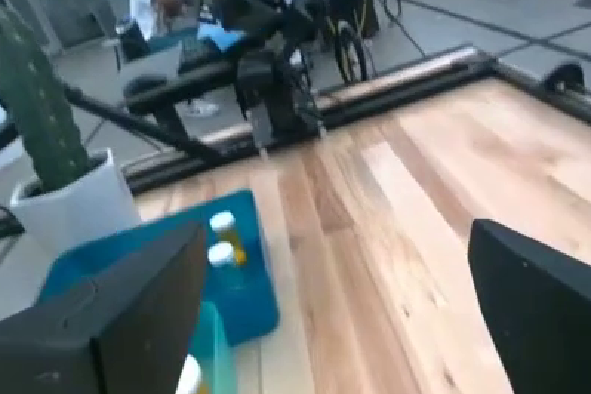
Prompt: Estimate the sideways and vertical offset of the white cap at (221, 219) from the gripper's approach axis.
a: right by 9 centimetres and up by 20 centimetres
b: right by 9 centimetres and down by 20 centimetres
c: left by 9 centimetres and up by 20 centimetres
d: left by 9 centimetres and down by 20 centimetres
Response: d

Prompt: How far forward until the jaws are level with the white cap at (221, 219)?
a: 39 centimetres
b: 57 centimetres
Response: a

